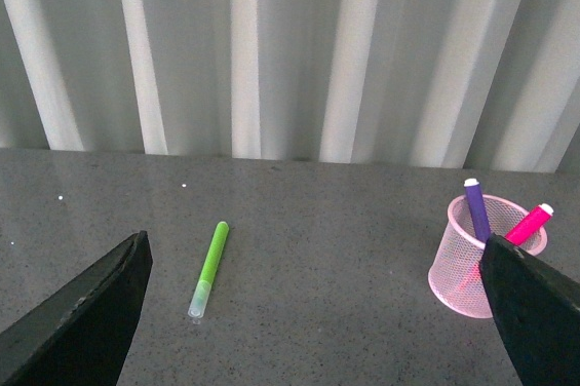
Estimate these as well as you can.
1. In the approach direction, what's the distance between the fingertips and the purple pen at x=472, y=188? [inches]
Approx. 10.3 in.
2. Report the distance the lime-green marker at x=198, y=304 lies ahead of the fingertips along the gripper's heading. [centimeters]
20.6 cm or so.
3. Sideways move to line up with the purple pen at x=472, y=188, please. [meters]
0.189 m to the right to line up with the purple pen at x=472, y=188.
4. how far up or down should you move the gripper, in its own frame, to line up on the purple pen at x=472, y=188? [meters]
For the arm to point straight at the purple pen at x=472, y=188, its up/down shift in the gripper's own frame is 0.155 m down.
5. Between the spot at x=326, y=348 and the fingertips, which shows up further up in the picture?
In the picture, the fingertips appear further up.
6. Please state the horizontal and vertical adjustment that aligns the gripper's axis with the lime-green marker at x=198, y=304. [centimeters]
Aligning the claw with the lime-green marker at x=198, y=304 in the end effector's frame takes 8.4 cm to the left and 25.5 cm down.
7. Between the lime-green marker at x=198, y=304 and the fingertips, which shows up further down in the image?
The lime-green marker at x=198, y=304 is further down in the image.
